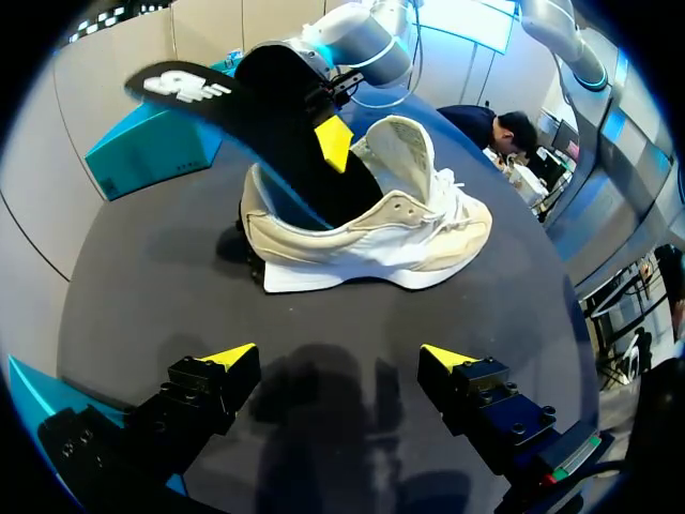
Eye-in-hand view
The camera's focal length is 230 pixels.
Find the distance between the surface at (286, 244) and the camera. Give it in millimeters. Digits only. 174
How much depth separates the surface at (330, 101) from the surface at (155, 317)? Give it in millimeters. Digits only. 33
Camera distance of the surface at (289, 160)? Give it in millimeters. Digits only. 128
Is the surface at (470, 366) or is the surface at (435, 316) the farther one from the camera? surface at (435, 316)
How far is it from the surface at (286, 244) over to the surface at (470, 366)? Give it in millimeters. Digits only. 149
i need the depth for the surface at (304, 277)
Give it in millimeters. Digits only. 216
